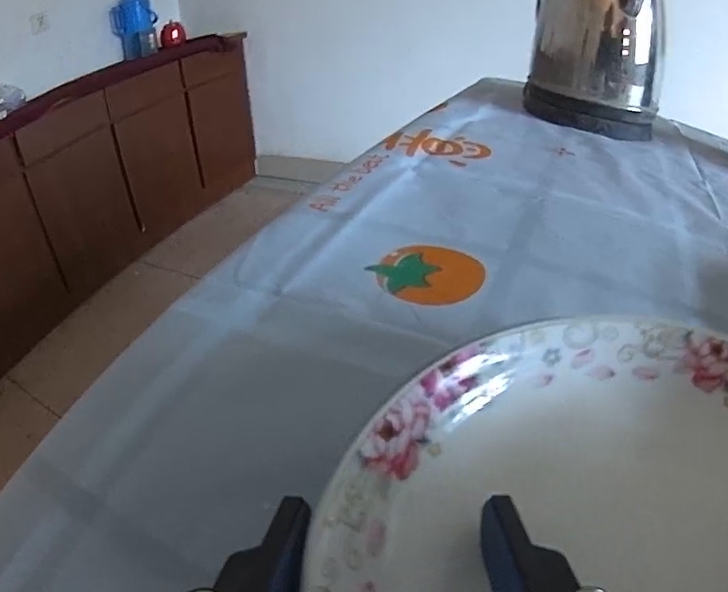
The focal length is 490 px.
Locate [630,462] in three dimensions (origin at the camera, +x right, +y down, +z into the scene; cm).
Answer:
(8.6, 5.0, 13.2)

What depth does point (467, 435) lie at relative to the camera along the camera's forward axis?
0.450 feet

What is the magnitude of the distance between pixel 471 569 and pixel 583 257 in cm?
19.7

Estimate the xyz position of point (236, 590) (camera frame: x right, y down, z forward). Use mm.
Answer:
(-24, 51, 72)

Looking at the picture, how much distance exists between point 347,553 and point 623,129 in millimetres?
518

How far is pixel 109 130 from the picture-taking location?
5.224 feet

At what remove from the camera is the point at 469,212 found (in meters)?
0.294

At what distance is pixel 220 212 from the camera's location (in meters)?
2.190

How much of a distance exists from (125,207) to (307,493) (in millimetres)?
1931

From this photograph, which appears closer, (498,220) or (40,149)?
(498,220)

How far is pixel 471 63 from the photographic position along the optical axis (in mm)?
1723

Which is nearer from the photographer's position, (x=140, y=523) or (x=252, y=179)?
(x=140, y=523)

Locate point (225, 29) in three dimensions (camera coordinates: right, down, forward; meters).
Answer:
(-0.685, -1.339, 2.079)

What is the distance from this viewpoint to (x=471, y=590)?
104 mm

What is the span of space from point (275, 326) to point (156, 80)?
6.322 feet

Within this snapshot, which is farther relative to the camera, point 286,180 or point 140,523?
point 286,180

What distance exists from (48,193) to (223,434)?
170.3 cm

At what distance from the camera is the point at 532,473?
0.132 m

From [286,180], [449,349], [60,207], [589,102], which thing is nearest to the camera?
[449,349]

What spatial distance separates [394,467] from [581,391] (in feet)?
0.234

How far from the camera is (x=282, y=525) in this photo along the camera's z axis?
0.306 ft

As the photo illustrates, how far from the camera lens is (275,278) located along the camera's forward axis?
239 mm

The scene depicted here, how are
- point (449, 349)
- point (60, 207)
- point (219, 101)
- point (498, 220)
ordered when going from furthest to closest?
point (219, 101), point (60, 207), point (498, 220), point (449, 349)
